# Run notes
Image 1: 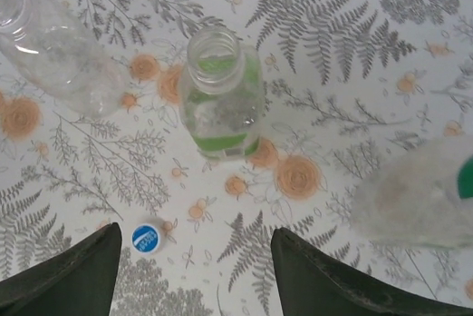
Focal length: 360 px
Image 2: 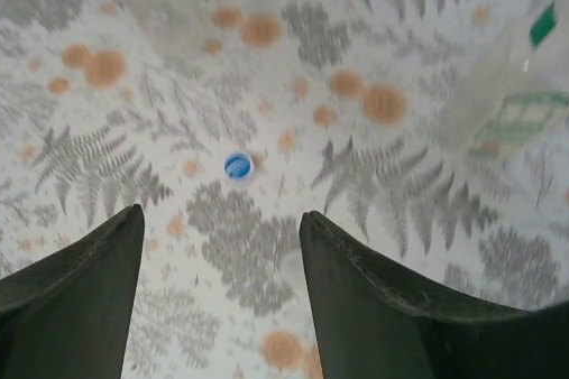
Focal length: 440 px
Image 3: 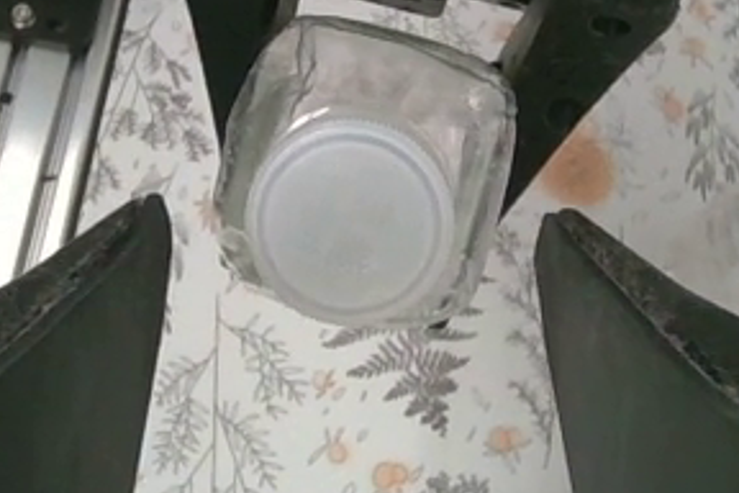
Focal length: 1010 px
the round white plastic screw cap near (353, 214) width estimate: 0.031 meters
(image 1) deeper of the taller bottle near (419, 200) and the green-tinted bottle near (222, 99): the taller bottle
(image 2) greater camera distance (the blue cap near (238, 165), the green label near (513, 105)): the blue cap
